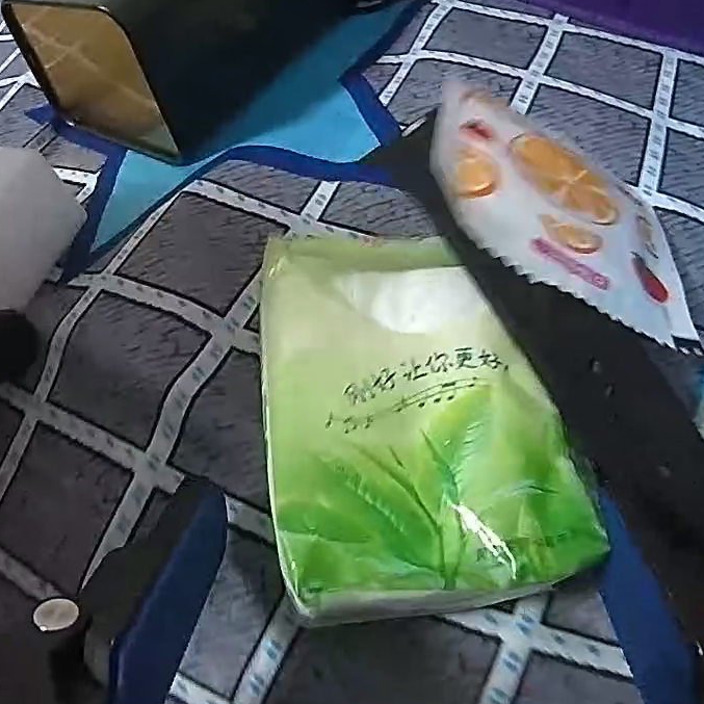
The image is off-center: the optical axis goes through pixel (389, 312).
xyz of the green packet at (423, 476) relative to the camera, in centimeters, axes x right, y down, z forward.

[0.3, 2.6, 10.7]

